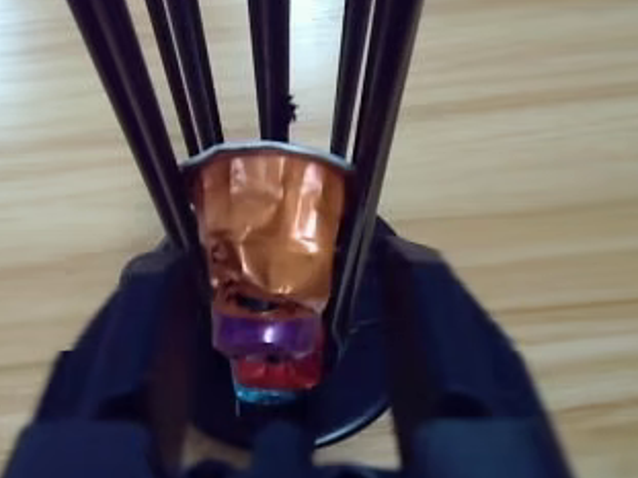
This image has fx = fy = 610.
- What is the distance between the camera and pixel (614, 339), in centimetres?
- 24.3 centimetres
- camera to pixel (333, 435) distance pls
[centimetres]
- 21.0 centimetres
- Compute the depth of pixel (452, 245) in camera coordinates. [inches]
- 10.1 inches
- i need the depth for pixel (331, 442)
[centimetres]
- 21.0 centimetres
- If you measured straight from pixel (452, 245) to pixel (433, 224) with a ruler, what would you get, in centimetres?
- 1.2 centimetres
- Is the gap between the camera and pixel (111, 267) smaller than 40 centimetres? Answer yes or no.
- yes
